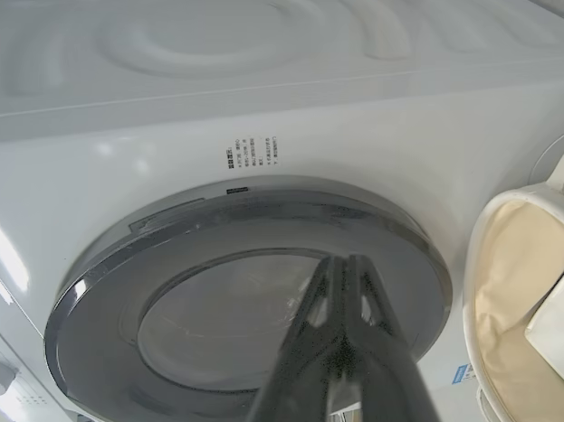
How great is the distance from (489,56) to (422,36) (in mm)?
94

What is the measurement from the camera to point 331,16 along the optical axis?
615mm

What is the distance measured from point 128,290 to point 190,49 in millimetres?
276

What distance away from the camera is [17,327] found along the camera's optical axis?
550mm

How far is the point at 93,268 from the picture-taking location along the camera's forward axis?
461 mm

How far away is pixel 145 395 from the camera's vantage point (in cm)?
61.9

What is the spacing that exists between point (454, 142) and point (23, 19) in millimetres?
585

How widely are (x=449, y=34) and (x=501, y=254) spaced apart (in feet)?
0.95

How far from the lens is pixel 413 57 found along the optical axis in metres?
0.48

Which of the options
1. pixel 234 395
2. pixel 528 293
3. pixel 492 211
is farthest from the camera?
pixel 234 395

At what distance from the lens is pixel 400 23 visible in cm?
58.4

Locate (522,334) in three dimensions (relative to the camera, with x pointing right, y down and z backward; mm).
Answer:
(347, 179, -592)

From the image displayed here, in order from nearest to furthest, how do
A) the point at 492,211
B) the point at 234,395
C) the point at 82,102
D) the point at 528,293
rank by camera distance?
the point at 82,102
the point at 492,211
the point at 528,293
the point at 234,395

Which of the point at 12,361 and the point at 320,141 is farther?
the point at 12,361

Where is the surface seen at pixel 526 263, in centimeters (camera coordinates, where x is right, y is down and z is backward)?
(32.8, 6.9, -55.6)

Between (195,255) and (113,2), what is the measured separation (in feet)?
1.44

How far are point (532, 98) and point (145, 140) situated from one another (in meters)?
0.40

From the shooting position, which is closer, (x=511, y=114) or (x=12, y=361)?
(x=511, y=114)

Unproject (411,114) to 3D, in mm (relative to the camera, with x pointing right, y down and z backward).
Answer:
(131, -99, -445)

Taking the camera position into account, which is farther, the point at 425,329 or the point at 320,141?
the point at 425,329

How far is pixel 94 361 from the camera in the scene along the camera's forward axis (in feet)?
1.78

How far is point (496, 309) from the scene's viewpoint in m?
0.59

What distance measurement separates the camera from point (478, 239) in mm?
548
